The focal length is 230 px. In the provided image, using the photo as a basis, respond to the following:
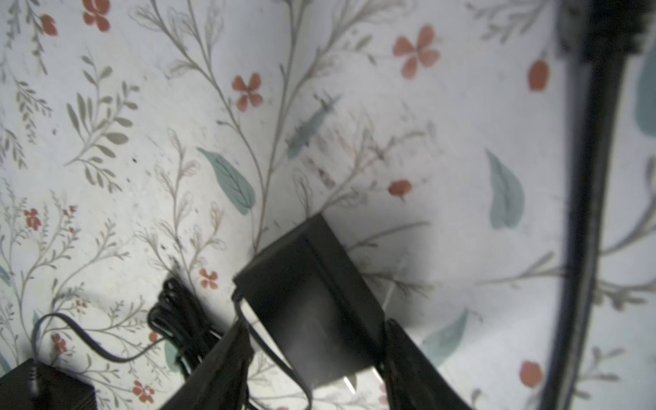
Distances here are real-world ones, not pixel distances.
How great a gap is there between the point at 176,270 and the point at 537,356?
163 mm

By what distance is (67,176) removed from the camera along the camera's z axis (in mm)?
128

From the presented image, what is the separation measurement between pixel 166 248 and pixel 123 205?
3.2cm

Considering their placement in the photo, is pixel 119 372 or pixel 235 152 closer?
pixel 235 152

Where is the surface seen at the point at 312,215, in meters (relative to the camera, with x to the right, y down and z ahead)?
(-0.002, 0.006, 0.096)

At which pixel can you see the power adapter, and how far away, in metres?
(312,312), 0.077 metres

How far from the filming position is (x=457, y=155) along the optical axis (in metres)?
0.078

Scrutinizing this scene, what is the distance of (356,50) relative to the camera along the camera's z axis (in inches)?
3.11

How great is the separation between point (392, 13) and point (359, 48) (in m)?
0.013

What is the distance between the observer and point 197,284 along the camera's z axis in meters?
0.121

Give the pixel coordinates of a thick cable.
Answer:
(585, 213)

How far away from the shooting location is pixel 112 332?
5.87 inches

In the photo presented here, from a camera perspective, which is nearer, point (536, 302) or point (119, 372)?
point (536, 302)

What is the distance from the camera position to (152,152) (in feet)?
0.360

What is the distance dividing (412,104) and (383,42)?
2.1cm

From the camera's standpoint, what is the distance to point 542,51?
0.067 meters

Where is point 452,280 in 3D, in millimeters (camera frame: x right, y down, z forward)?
(52, 29, 88)

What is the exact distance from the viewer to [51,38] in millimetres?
110

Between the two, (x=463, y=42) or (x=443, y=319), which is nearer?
(x=463, y=42)
